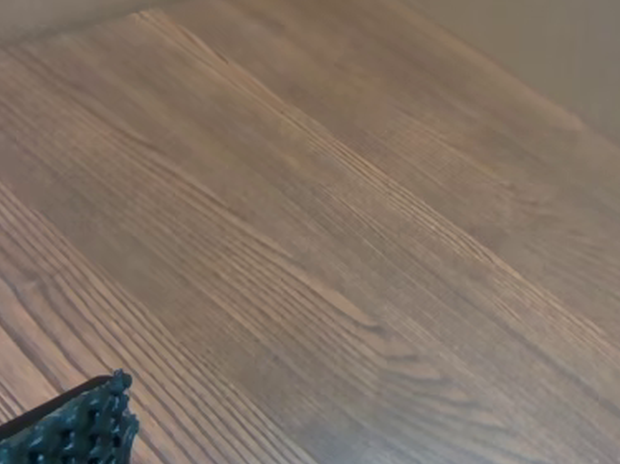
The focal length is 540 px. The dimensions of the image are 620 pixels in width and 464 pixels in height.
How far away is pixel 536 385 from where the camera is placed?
0.448 meters

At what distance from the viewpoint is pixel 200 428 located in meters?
0.373

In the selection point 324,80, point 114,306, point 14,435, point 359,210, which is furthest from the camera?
point 324,80

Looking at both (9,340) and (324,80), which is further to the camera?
(324,80)

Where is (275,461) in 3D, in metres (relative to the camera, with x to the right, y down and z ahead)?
(-0.022, 0.153, 0.369)

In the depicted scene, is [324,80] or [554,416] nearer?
[554,416]

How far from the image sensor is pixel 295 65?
2.206 feet

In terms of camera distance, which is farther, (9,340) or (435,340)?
(435,340)

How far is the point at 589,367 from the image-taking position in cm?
47.2

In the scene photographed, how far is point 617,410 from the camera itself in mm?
447

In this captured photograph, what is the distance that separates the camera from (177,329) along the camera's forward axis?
0.415 meters

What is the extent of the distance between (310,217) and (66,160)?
0.215 m

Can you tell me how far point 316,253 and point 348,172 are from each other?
4.68 inches

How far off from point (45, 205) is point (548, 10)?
0.682m

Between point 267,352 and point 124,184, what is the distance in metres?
0.199

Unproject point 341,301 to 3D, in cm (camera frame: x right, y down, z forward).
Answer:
(2.8, 5.9, 46.2)

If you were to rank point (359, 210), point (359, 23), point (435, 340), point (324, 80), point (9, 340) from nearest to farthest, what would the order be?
point (9, 340) → point (435, 340) → point (359, 210) → point (324, 80) → point (359, 23)

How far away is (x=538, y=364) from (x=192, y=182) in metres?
0.355

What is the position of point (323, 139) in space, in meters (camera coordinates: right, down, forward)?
(0.016, -0.102, 0.593)

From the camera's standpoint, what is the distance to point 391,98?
0.678 metres

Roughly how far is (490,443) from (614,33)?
593 millimetres

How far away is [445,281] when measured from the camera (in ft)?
1.641

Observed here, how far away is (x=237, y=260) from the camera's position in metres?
0.466
